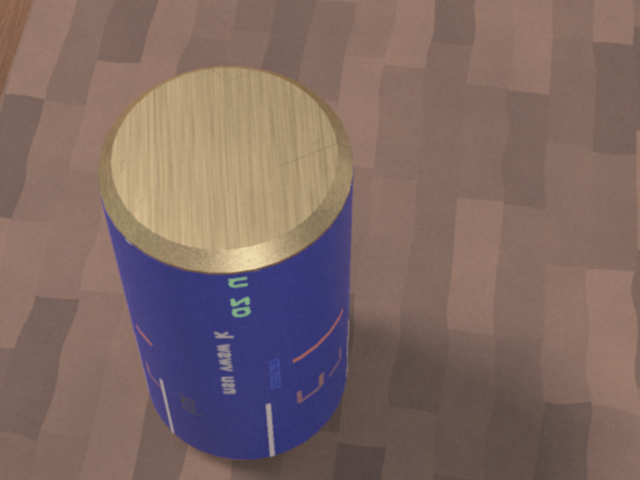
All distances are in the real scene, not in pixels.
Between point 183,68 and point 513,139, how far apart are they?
0.427ft

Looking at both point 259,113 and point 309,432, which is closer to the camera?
point 259,113

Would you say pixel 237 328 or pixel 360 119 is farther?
pixel 360 119

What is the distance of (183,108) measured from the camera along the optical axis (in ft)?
1.134

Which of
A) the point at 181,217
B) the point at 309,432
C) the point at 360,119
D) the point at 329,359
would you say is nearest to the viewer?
the point at 181,217

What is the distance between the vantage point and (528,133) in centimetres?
49.4

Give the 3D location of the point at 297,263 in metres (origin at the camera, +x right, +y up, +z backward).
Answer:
(-0.006, -0.006, -0.330)

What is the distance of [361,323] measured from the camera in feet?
1.477

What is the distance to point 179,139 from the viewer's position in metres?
0.340

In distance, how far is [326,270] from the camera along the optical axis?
13.63 inches

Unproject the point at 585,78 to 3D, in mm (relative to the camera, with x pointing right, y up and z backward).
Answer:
(102, 62, -509)

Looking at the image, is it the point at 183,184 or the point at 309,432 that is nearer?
the point at 183,184

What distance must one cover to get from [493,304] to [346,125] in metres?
0.092

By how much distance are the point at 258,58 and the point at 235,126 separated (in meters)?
0.177

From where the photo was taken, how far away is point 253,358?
36.2cm

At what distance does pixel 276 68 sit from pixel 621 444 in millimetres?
195

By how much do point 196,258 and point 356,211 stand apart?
15.9cm

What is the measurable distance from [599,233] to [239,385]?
0.161 meters

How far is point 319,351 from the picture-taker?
1.243 feet

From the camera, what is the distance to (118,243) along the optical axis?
1.110 feet

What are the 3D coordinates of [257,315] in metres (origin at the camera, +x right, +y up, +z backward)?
(-0.016, -0.020, -0.342)

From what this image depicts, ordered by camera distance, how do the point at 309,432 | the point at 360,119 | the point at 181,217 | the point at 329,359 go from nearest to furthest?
the point at 181,217
the point at 329,359
the point at 309,432
the point at 360,119

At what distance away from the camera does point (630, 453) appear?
0.424 metres
